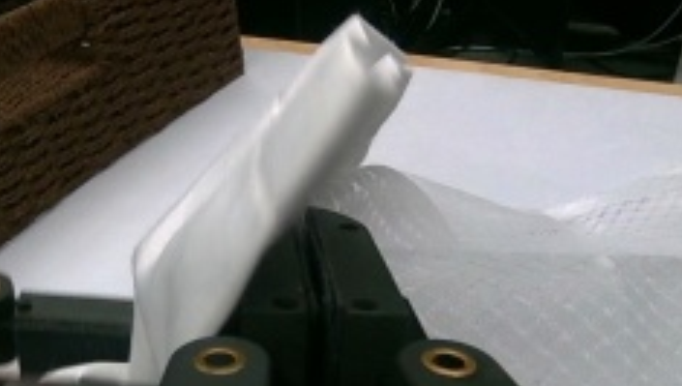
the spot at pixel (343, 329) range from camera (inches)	3
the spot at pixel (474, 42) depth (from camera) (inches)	77
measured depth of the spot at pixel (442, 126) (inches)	17
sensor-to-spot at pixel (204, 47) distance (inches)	19
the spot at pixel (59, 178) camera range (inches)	15
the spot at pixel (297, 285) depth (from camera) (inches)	3
